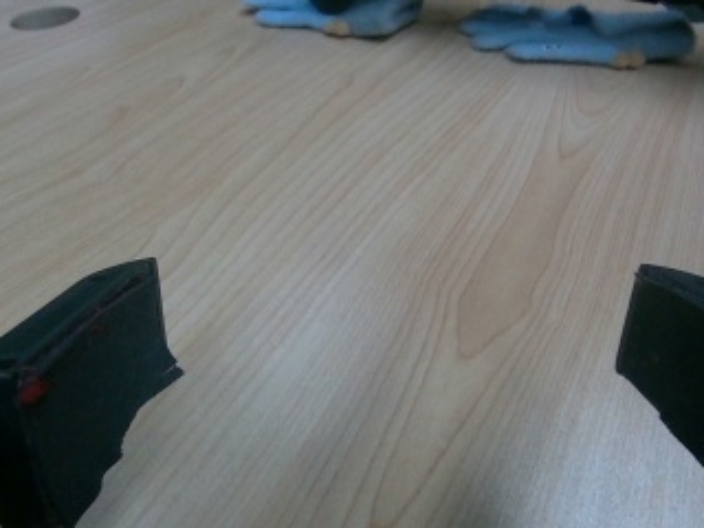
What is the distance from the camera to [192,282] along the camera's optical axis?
17.7 centimetres

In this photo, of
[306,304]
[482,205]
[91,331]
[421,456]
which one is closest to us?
[91,331]

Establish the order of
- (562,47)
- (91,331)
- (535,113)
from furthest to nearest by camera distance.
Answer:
(562,47) > (535,113) > (91,331)

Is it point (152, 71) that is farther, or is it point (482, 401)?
point (152, 71)

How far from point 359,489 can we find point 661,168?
0.201 meters

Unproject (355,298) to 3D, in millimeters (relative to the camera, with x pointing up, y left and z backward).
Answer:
(-12, -1, -171)

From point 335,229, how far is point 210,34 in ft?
0.745

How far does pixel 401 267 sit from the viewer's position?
18.1 cm

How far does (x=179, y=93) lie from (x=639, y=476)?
0.919 feet

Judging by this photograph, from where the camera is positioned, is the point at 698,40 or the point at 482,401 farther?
the point at 698,40

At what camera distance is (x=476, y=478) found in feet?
0.420

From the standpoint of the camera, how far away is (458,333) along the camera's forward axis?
0.160 meters

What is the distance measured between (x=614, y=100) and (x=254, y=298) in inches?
9.08

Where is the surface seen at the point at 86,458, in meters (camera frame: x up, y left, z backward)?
(-0.027, 0.037, -0.066)

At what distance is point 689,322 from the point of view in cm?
7.5

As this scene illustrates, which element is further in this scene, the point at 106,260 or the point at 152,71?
the point at 152,71

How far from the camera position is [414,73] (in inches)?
11.49

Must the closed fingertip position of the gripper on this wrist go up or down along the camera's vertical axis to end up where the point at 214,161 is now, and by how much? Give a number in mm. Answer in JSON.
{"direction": "up", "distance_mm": 57}

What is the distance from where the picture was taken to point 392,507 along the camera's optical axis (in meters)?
0.123

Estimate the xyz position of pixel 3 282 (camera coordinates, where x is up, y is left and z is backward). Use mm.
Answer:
(-7, 131, -177)

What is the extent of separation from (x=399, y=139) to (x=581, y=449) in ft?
0.534

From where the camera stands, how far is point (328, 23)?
329 millimetres

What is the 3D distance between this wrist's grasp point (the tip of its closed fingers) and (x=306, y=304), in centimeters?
6.1

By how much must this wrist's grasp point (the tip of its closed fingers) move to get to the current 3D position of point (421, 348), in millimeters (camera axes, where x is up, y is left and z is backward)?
(-20, -14, -43)

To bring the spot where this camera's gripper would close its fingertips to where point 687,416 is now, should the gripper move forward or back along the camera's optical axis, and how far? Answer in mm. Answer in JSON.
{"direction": "back", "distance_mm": 37}

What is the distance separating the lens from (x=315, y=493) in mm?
126

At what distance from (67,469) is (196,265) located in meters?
0.126
